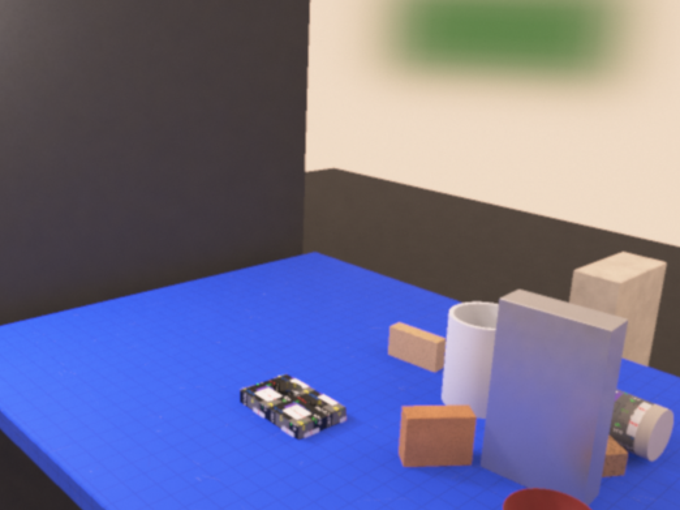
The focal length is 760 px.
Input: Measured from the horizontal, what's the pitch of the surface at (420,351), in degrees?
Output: 90
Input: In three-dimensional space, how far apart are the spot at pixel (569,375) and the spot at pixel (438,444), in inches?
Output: 6
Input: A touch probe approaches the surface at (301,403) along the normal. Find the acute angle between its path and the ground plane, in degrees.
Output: 90
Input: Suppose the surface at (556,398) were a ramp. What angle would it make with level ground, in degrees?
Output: 90
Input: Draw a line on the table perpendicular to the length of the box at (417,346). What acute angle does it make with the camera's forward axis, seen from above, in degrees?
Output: 41
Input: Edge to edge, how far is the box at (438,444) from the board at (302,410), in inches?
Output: 3
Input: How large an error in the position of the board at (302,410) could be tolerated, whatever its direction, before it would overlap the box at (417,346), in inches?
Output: 7
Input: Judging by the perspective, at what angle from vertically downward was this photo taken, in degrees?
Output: 73
